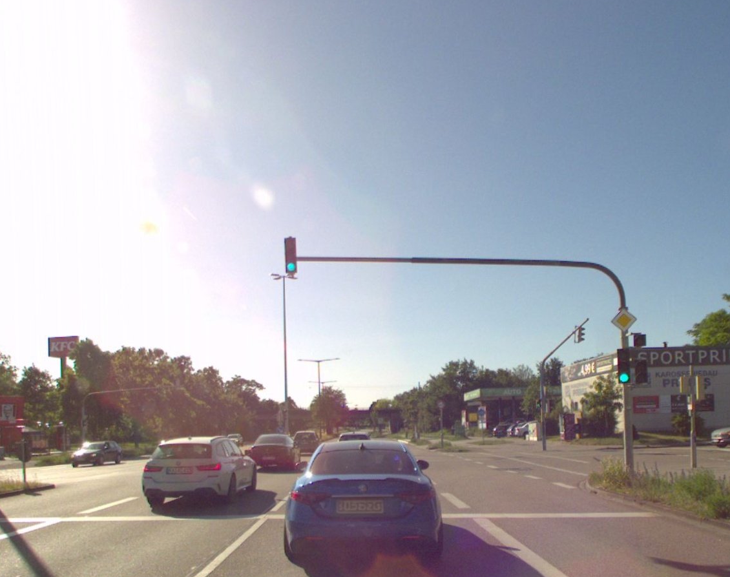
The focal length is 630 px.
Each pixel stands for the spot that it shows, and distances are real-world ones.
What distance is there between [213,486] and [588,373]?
152ft

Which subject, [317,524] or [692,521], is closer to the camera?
[317,524]

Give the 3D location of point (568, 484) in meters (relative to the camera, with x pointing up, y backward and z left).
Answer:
(-5.11, -16.10, -5.41)

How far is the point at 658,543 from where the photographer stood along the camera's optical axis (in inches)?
309

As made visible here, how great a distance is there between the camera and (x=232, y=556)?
7197mm

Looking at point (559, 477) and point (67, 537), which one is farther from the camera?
point (559, 477)

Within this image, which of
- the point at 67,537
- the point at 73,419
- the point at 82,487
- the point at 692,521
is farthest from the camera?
the point at 73,419

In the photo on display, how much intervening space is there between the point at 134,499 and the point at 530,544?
9.86m

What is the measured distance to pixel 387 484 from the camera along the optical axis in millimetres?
6284

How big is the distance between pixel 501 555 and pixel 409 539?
171 cm

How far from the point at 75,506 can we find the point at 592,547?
10.8 m

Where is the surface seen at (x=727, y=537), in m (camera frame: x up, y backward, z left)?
(-3.38, -8.26, -5.04)

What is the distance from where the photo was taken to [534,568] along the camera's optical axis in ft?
20.7

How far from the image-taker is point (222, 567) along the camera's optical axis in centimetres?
657

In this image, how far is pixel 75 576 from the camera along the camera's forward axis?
6.17m

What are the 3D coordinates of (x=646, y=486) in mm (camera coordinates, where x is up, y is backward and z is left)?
(-3866, -11992, -5576)

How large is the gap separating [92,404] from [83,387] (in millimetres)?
3032

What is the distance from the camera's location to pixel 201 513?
11169mm

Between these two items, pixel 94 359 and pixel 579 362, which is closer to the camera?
pixel 579 362

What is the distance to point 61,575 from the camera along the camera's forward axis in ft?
20.8

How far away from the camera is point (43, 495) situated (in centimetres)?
1559

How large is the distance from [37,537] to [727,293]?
76.4 m

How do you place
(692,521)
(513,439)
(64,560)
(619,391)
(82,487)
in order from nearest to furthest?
(64,560)
(692,521)
(82,487)
(619,391)
(513,439)
